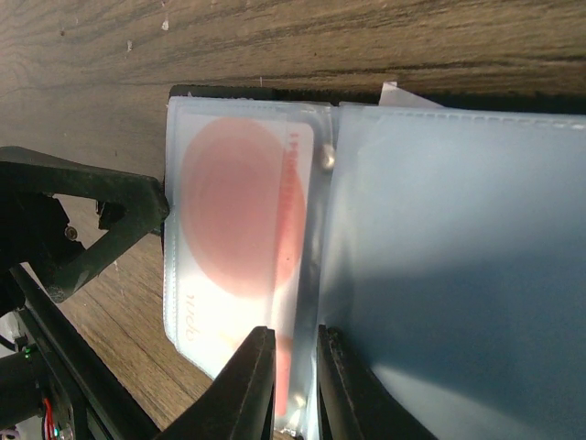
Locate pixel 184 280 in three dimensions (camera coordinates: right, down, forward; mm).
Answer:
(-39, 22, 130)

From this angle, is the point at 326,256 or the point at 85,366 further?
the point at 85,366

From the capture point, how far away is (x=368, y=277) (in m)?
0.078

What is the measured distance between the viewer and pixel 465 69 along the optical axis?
0.069 metres

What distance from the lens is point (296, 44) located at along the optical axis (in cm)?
9.6

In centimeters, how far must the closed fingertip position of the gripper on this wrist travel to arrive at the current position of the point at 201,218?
5.1

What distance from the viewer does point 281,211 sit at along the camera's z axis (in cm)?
9.3

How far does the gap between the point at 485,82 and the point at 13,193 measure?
0.157 metres

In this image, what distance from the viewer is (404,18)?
0.075 meters

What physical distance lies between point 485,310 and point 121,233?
0.118 metres

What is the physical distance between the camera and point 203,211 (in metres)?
0.116

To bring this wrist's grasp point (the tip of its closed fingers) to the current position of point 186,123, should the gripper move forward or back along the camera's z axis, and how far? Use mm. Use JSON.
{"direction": "forward", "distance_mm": 22}

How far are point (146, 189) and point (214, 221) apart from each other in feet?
0.094

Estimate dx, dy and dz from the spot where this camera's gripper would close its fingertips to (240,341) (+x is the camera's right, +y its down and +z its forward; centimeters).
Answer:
(-1.8, 0.4, 1.7)

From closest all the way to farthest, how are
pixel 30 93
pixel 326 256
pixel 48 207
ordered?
pixel 326 256 → pixel 48 207 → pixel 30 93

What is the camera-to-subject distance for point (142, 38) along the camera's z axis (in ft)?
0.497

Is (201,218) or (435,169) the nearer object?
(435,169)

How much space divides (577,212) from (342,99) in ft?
0.180

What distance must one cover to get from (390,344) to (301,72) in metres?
0.071

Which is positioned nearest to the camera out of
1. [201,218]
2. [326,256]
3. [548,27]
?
[548,27]

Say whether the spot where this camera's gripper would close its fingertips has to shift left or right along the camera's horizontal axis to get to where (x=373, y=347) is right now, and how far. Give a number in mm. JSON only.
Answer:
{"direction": "right", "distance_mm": 17}

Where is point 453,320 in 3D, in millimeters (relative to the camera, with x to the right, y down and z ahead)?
(30, 19, 66)

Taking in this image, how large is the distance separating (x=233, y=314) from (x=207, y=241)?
25 mm

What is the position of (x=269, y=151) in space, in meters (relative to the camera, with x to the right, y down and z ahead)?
(-0.006, -0.018, 0.093)

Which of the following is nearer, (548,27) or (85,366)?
(548,27)

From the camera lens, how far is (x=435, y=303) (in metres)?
0.068

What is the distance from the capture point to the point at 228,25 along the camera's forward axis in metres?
0.113
